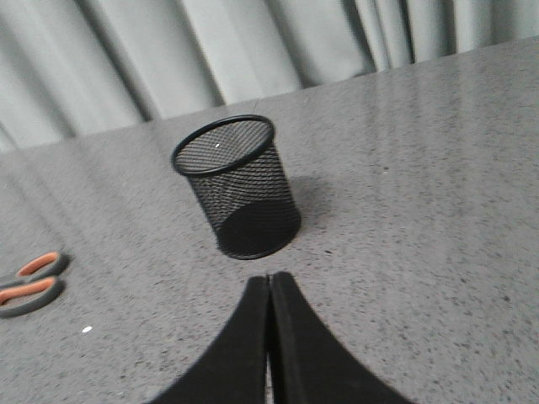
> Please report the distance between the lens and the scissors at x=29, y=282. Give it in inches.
It's about 16.1 in away.
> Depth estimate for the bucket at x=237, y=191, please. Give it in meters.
Roughly 0.320 m.
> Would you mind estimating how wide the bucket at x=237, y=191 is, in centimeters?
7.5 cm, roughly.
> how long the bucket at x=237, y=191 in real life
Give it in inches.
About 5.0 in.
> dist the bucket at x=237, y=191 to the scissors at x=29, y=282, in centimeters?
About 24.6 cm apart.
